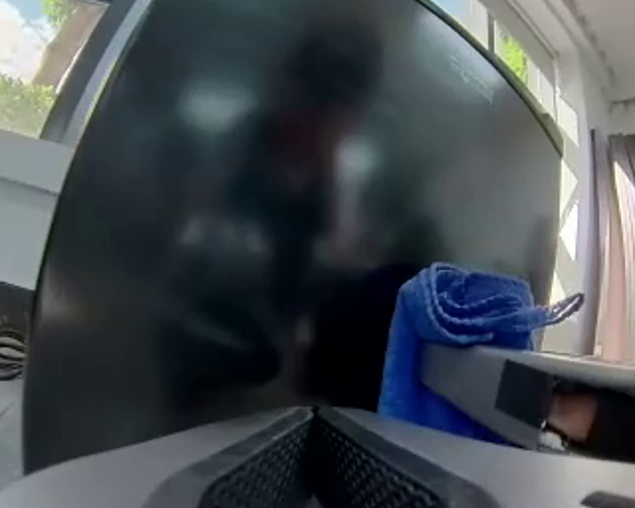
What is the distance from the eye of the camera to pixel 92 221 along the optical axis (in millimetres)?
106

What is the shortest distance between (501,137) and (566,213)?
89.60 inches

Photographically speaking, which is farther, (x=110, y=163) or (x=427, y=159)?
(x=427, y=159)

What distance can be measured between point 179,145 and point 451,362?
0.154 meters

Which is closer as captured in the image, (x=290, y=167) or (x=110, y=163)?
(x=110, y=163)

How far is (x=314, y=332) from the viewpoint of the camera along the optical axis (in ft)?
0.495

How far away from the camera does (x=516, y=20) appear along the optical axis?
5.540 feet

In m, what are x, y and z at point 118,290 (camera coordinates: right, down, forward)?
(-0.084, 0.015, 0.112)

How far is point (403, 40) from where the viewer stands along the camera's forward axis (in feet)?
0.558

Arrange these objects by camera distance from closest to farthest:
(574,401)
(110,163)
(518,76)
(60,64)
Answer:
(574,401), (110,163), (60,64), (518,76)

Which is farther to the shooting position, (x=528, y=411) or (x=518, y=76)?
(x=518, y=76)

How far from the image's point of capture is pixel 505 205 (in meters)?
0.222

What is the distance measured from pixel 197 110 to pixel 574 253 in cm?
239.7

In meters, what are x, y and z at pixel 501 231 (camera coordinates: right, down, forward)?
(0.148, -0.019, 0.221)

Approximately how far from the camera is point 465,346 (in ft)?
0.397

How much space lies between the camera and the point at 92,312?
10.7cm

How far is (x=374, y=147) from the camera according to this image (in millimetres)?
163

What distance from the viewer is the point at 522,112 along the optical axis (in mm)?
238

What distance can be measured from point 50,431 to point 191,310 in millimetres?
91

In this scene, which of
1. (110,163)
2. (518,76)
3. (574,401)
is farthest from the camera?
(518,76)

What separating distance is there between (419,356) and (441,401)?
2.5 centimetres

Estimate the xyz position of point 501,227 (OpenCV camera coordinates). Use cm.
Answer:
(14.7, -2.2, 22.0)

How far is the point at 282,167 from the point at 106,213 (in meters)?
0.082
